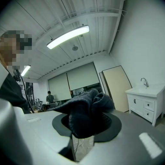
the spot at (50, 97) distance from lens: 2.75 meters
sensor-to-spot at (100, 83) distance: 2.44 meters
the spot at (101, 55) camera range: 2.42 meters
farther object (the spot at (99, 67) | the spot at (73, 91)): the spot at (73, 91)
Distance (the spot at (71, 63), the spot at (101, 55)): 1.88 meters
